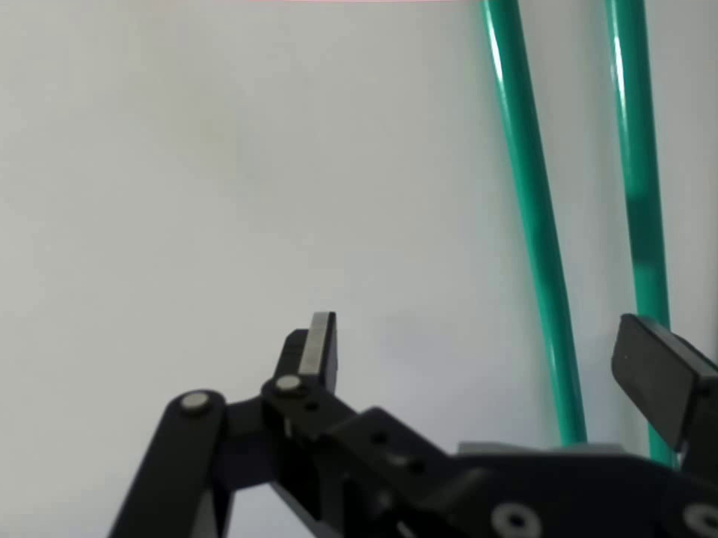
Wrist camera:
Question: How far back from point <287, 94> is point <630, 412> along the optical axis in millimeters?
Answer: 47 mm

Question: Report the depth value at point <318, 95>. Use millimeters.
Answer: 147 mm

Question: Need the farther of point <328, 393> and point <156, 392> from the camera.
Answer: Point <156, 392>

Question: dist point <328, 393> to point <200, 38> in millimeters?
Answer: 102 mm

